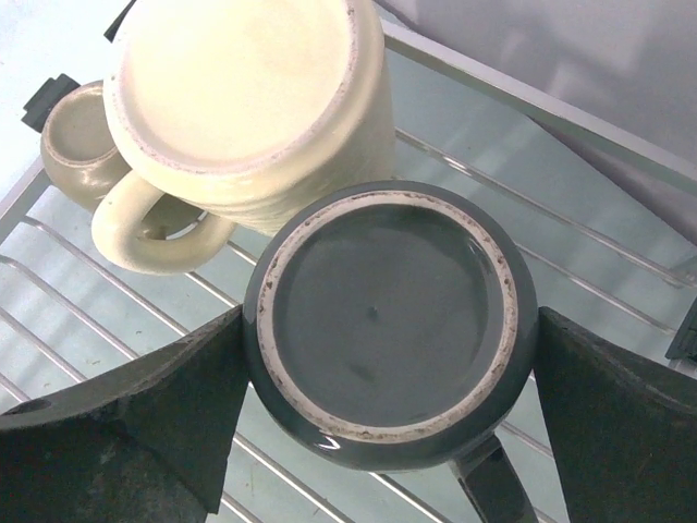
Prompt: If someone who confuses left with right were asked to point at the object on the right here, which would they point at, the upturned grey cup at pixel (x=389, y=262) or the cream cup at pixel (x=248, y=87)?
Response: The cream cup

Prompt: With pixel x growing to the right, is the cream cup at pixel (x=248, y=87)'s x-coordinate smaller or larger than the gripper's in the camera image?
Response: Smaller

